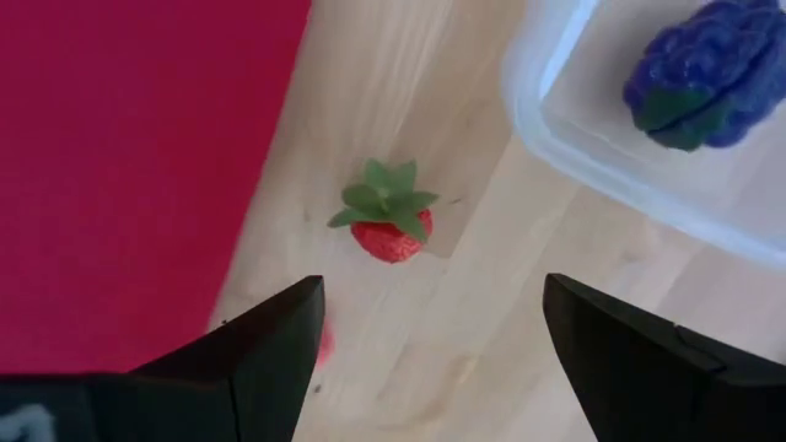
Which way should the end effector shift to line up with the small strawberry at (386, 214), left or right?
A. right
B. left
B
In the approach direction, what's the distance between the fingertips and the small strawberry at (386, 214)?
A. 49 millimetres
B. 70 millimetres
A
